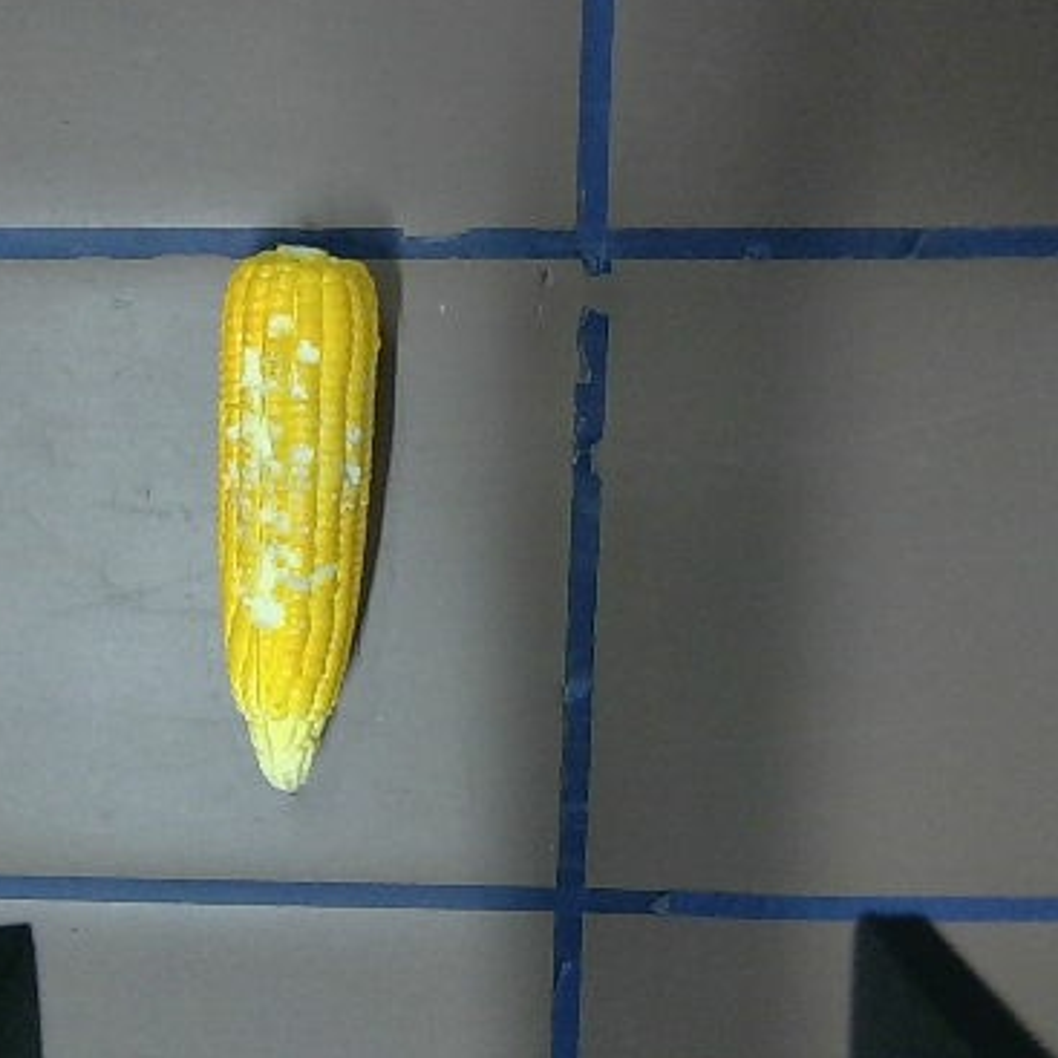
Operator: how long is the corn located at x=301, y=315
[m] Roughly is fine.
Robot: 0.19m
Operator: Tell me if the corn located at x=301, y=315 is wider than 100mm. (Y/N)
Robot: N
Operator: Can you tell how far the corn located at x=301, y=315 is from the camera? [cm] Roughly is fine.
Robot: 40cm
